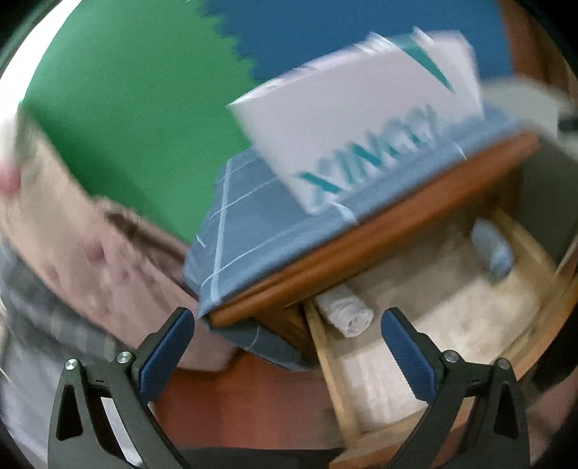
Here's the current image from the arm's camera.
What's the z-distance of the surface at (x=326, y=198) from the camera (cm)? 19.9 centimetres
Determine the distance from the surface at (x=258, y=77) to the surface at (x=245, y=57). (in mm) 66 millimetres
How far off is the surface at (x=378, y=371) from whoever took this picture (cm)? 27.2 centimetres
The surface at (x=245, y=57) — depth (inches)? 14.9 inches
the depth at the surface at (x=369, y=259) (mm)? 185 millimetres
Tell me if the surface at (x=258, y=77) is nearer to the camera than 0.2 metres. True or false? false
